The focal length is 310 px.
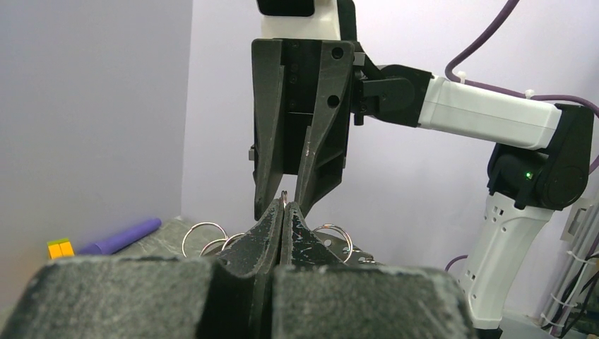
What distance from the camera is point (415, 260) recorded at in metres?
0.776

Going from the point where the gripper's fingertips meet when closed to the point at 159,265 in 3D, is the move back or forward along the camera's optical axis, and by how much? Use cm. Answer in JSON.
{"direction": "back", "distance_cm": 11.6}

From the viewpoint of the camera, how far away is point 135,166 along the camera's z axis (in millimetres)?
739

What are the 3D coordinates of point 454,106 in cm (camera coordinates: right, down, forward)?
(16.6, -6.9, 32.3)

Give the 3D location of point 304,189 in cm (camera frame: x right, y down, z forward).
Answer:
(0.3, 1.0, 16.9)

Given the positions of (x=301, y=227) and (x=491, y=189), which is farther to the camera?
(x=491, y=189)

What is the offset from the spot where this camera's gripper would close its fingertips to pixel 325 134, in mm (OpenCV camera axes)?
(22, -40, 37)

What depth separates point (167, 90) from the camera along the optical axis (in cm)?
78.1

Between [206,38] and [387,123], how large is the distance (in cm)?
52.3

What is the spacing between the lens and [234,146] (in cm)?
85.4

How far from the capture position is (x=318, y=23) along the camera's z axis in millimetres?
214

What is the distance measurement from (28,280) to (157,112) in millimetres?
430

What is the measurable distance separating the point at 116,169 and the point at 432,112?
0.668 m

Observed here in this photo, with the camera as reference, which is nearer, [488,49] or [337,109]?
[337,109]

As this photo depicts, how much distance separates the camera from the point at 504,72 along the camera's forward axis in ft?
2.062

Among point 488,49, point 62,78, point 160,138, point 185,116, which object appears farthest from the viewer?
point 185,116

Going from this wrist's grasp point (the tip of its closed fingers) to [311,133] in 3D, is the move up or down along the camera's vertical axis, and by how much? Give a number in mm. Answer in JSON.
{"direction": "up", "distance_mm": 41}

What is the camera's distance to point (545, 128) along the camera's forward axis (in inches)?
13.29

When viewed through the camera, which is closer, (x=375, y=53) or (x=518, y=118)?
(x=518, y=118)

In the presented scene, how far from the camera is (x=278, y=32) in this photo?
8.49 inches

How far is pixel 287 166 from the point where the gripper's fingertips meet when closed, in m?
0.091

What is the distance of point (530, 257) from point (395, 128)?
431 millimetres

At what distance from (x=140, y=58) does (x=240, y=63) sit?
235 mm

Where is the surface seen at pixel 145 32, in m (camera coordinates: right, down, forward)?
(-0.343, -0.311, 0.678)

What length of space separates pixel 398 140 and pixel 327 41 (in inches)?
22.42

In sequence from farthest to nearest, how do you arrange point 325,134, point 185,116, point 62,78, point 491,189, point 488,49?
point 185,116, point 488,49, point 62,78, point 491,189, point 325,134

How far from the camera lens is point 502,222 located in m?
0.396
